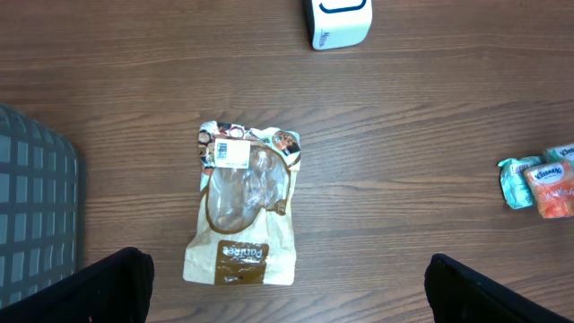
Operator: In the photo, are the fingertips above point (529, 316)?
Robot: Yes
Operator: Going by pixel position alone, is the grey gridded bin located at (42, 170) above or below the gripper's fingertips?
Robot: Above
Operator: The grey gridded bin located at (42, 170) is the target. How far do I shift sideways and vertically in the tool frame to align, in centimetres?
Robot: 27.0 cm left / 7.4 cm down
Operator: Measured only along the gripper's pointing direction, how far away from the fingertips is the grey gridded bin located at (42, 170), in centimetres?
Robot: Around 20.8 cm
